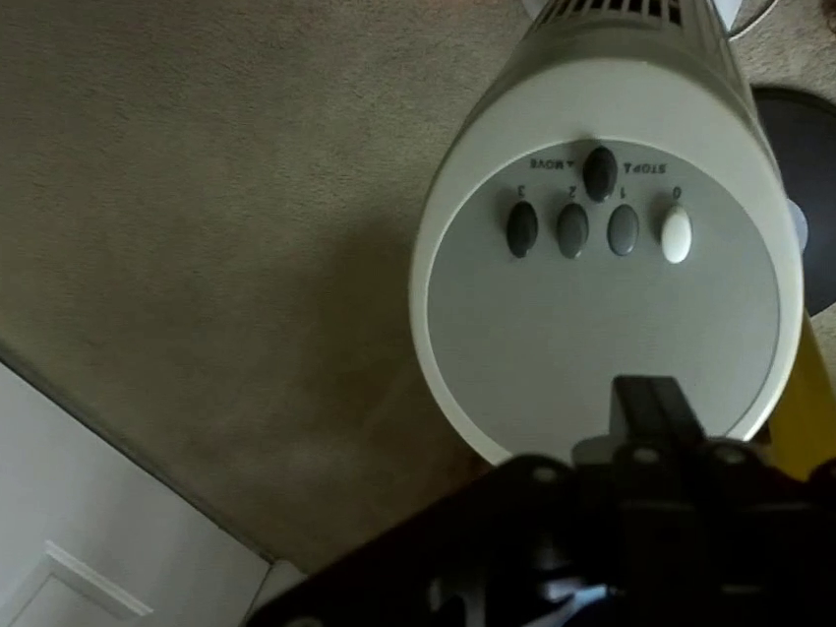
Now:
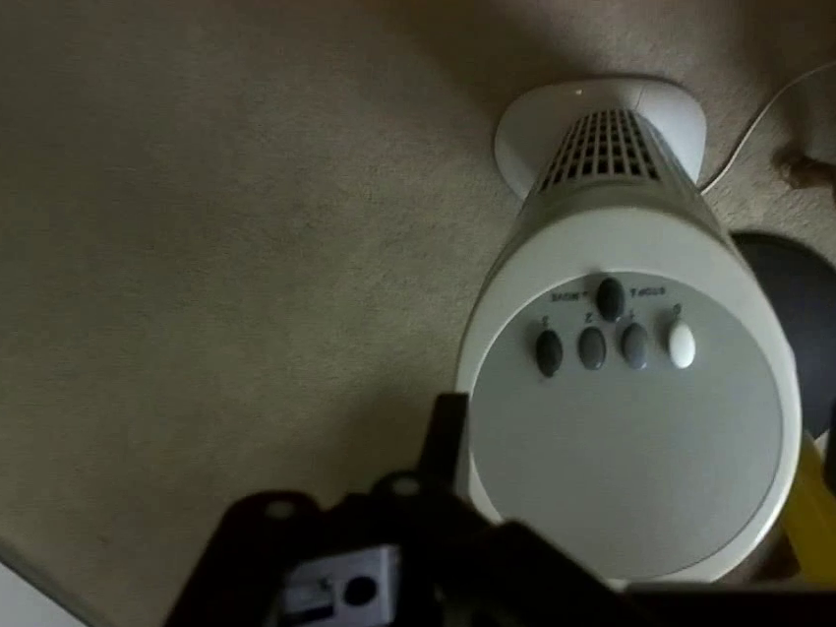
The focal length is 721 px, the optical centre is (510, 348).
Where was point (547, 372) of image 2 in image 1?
[517, 251]
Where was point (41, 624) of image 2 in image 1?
[33, 417]
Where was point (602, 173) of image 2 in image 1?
[614, 9]
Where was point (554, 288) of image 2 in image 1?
[535, 152]
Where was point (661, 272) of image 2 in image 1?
[664, 146]
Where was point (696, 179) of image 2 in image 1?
[732, 19]
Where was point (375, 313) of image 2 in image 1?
[369, 138]
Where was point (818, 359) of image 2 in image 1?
[830, 238]
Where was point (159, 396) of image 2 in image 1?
[141, 204]
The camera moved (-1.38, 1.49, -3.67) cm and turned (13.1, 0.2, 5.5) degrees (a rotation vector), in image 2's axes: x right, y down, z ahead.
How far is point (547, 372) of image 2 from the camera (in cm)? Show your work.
Same point in image 1: (517, 251)
Lens distortion: small
With the camera's turn undone = (517, 251) rotated by (-13.1, -0.2, -5.5) degrees = (513, 416)
Disparity in y = 416 - 372 = 44 px
Pixels from centre = 416 - 348 = 68 px
Depth = (focal length * move down - pixels from centre * move ahead) / disparity = (721 * 1.49 - 68 * (-3.67)) / 44 = (1074.29 - (-249.56)) / 44 = 1323.85 / 44 = 30.1 cm
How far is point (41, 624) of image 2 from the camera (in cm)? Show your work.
Same point in image 1: (33, 417)
Lens distortion: small
With the camera's turn undone = (33, 417) rotated by (-13.1, -0.2, -5.5) degrees = (19, 640)
Disparity in x = 19 - 41 = -22 px
Pixels from centre = 19 - 510 = -491 px
Depth = (focal length * move right - pixels from centre * move ahead) / disparity = (721 * (-1.38) - (-491) * (-3.67)) / (-22) = (-994.98 - 1801.97) / (-22) = -2796.95 / (-22) = 127.1 cm
